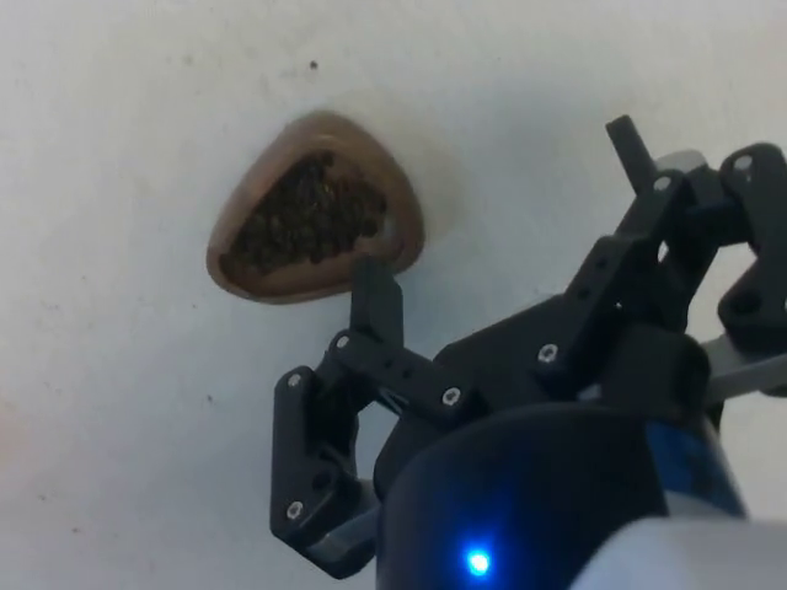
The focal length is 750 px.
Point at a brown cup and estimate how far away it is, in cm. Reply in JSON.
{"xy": [321, 132], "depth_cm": 28.5}
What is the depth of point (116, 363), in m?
0.37
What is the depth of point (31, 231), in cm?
32.8
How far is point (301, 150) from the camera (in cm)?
28.7
